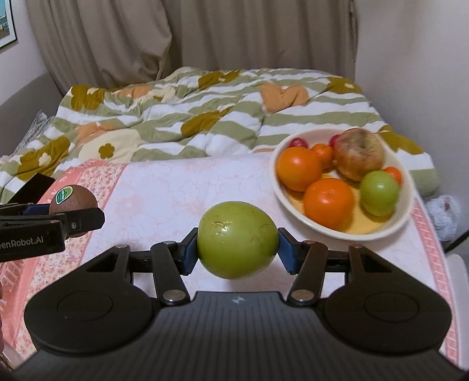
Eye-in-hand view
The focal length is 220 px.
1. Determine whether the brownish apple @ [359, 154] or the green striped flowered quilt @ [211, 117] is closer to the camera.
The brownish apple
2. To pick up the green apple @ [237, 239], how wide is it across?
Approximately 0.046 metres
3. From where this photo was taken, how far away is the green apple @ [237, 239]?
Approximately 0.109 metres
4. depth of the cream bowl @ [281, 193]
Approximately 0.237 metres
